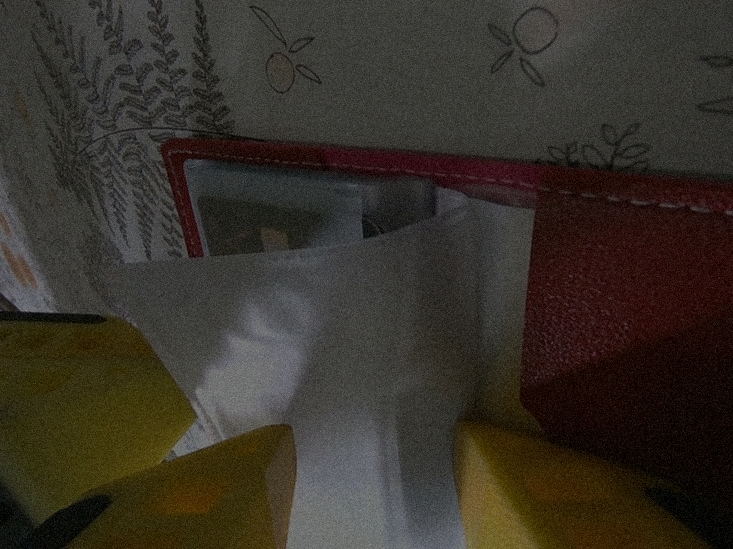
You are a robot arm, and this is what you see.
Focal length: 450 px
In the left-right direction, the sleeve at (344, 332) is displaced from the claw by 0.006 metres left.
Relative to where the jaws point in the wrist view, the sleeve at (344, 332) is 0.027 metres up.
